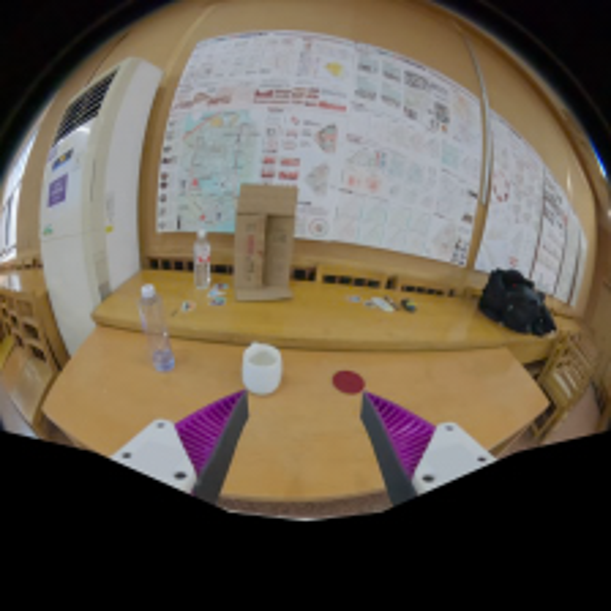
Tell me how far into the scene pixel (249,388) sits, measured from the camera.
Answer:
531 millimeters
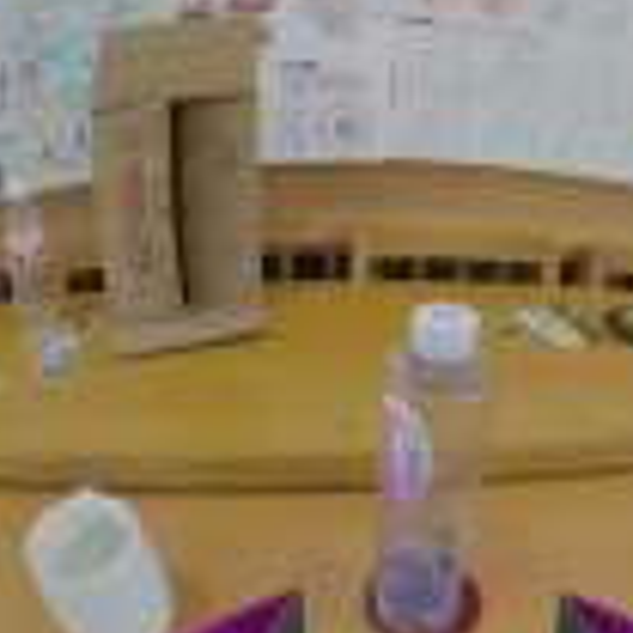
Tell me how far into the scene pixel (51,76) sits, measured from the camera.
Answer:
773 millimeters
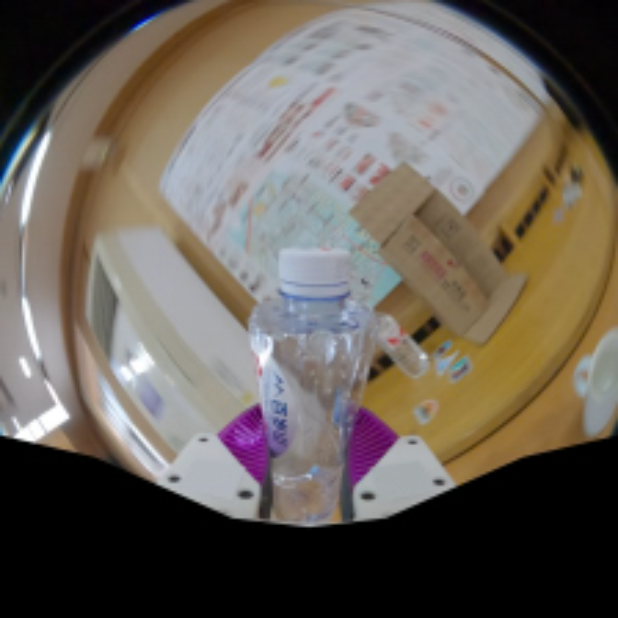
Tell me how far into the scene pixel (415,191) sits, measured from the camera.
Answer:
484 millimeters
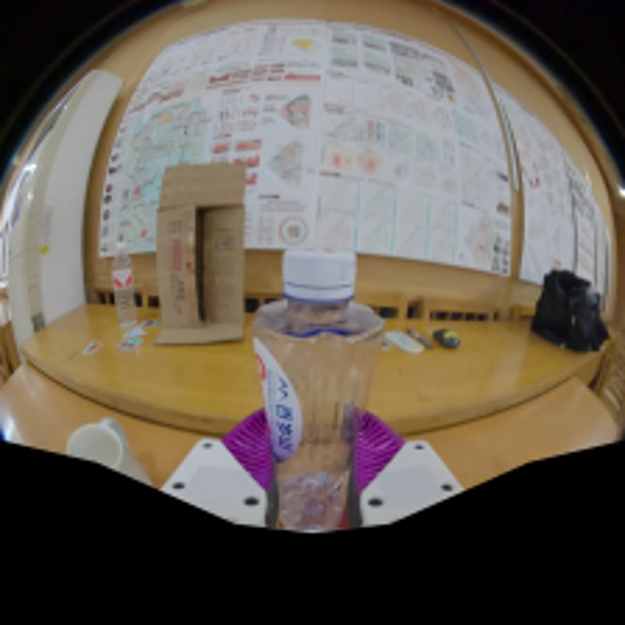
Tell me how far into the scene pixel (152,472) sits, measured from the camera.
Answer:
207 millimeters
